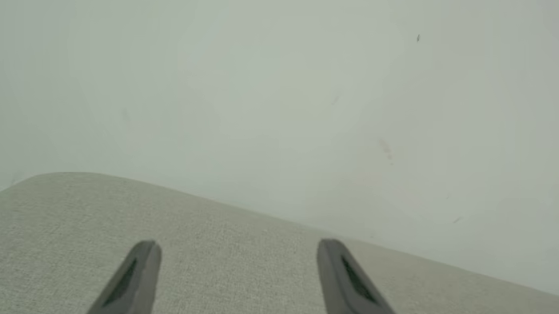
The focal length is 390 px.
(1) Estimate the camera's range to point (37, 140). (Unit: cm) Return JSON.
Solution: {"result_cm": 66.6}
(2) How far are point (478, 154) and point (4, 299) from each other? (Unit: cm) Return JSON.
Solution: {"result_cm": 66.3}
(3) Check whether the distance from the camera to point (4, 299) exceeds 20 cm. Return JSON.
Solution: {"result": true}
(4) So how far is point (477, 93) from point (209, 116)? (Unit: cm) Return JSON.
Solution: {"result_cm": 40.7}
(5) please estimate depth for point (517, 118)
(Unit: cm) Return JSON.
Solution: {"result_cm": 64.7}
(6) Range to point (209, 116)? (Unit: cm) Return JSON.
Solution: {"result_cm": 64.8}
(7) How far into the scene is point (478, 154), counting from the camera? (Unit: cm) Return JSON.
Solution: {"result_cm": 66.5}
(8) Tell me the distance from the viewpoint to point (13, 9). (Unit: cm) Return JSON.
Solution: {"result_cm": 59.7}
